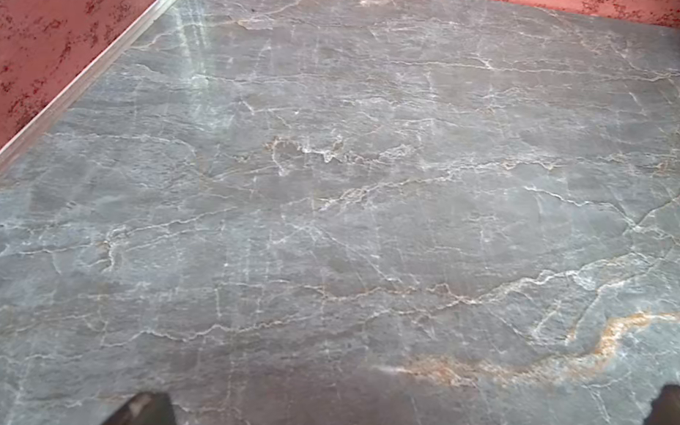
In this photo, does the spot at (487, 308) lie less than 52cm from the point the shot was taken from? Yes or no?
=> Yes.
Length of the straight line joining the spot at (487, 308) and the spot at (95, 219)?
=> ~18.9cm.
Is the camera more than 50cm away from the spot at (354, 51)? Yes or no?
=> No.
